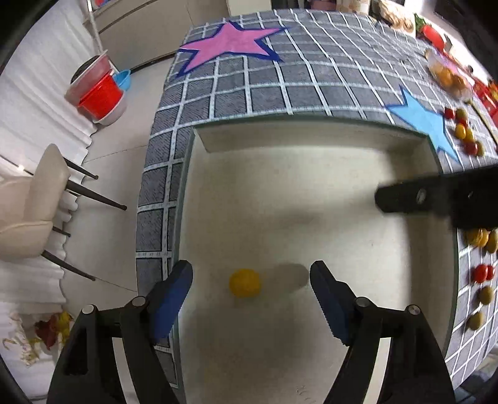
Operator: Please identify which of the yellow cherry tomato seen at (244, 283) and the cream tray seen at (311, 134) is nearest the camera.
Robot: yellow cherry tomato
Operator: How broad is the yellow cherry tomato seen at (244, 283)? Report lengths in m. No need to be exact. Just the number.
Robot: 0.02
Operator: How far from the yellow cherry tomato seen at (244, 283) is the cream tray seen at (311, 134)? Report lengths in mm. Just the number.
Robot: 121
